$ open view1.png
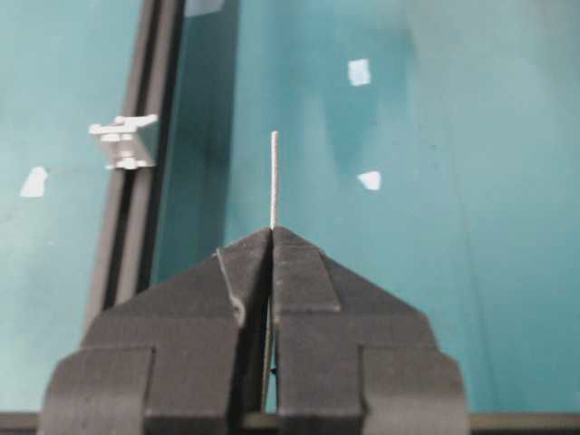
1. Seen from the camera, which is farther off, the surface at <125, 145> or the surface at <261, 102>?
the surface at <261, 102>
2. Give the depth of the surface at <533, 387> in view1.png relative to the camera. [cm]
24.4 cm
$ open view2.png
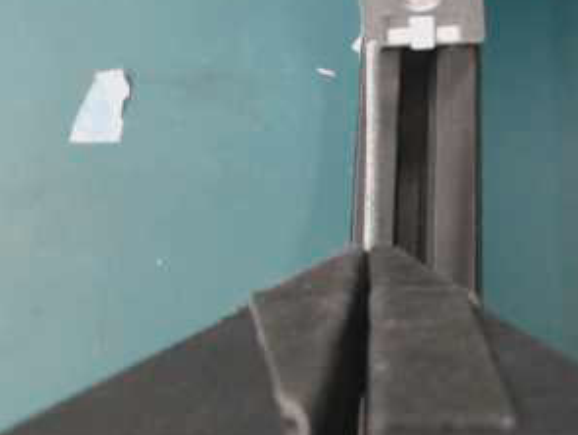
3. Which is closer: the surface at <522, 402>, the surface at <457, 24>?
the surface at <522, 402>
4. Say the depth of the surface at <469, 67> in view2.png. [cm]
20.8 cm
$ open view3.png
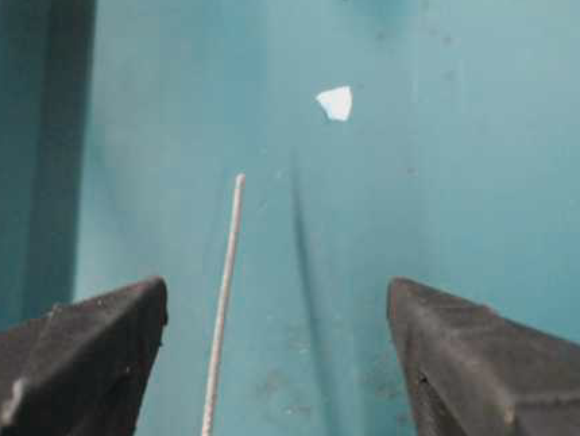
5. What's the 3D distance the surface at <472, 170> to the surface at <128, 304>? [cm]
14.2 cm
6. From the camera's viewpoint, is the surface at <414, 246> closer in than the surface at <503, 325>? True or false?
false
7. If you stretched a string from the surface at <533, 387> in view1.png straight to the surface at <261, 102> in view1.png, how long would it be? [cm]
19.8 cm
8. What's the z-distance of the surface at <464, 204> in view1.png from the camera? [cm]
28.7 cm
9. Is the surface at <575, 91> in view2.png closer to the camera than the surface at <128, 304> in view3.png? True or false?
false
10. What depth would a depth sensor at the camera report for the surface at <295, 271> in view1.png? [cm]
10.9 cm
